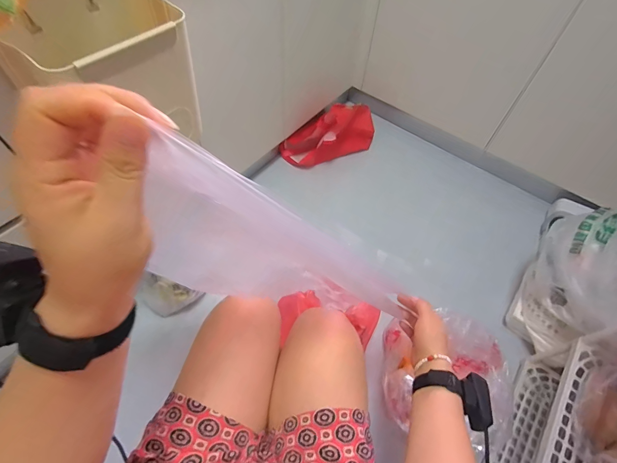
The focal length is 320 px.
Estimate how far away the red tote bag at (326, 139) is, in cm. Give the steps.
Opposite edges: (279, 149), (372, 120)
True span: about 40.0 cm
Span in the image = sqrt((372 - 279)^2 + (149 - 120)^2) = 97 px
Distance = focal length * true span / span in the image = 320 * 40.0 / 97 = 132.0 cm
